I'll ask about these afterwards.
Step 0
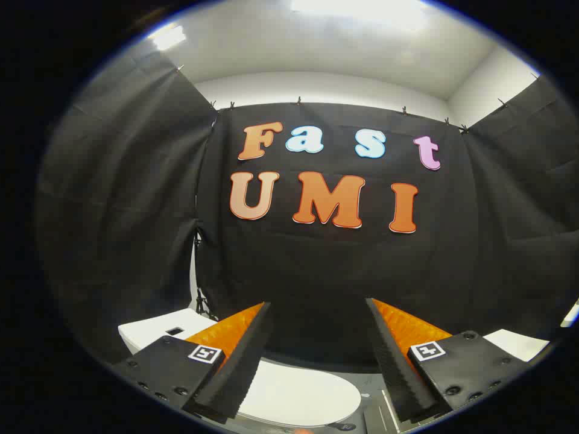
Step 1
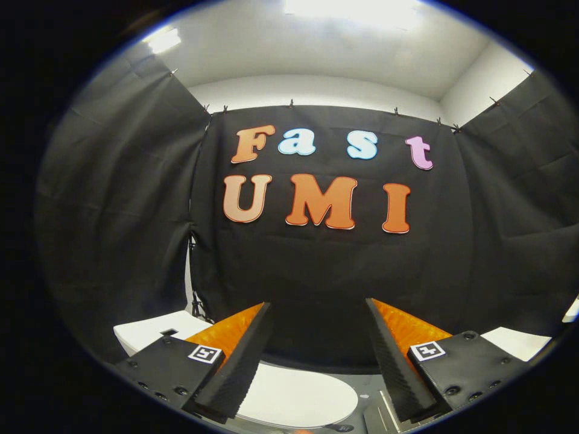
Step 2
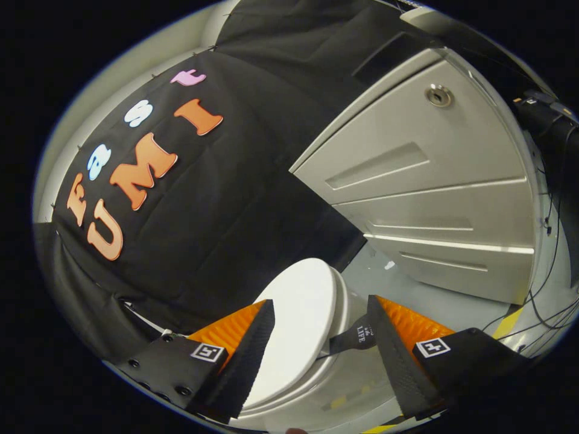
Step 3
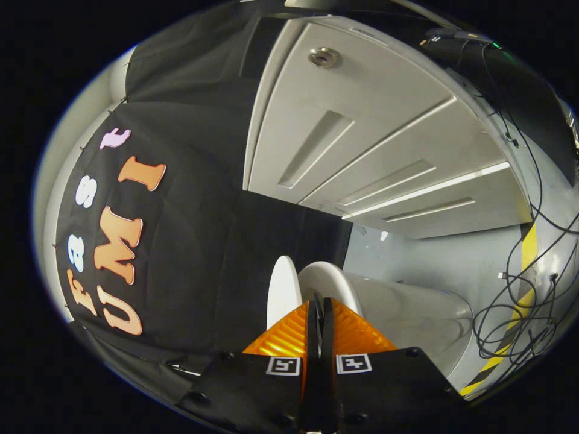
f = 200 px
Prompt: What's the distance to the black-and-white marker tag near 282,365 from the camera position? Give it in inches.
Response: 2.4

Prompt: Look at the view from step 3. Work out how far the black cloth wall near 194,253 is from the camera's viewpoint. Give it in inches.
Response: 35.5

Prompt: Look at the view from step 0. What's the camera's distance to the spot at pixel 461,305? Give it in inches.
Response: 30.6

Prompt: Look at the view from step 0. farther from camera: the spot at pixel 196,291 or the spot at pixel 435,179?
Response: spot at pixel 196,291

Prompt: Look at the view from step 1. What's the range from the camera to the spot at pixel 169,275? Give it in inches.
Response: 42.0

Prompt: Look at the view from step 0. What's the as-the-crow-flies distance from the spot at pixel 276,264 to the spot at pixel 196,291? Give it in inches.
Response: 28.1

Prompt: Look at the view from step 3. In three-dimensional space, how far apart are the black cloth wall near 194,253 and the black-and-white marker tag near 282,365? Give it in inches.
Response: 38.5

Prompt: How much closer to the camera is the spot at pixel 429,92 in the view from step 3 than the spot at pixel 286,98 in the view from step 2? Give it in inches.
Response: 34.7

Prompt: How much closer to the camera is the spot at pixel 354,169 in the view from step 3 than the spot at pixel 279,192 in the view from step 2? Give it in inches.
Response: 32.0

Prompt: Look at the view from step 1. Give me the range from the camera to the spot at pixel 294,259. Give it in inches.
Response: 42.1

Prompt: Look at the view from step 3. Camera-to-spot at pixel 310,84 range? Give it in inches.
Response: 4.7

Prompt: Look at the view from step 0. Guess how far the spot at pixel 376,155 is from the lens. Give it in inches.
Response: 42.2

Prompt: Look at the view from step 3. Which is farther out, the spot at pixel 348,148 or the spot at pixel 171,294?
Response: spot at pixel 171,294

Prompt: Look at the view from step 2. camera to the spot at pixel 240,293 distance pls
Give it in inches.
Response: 42.6

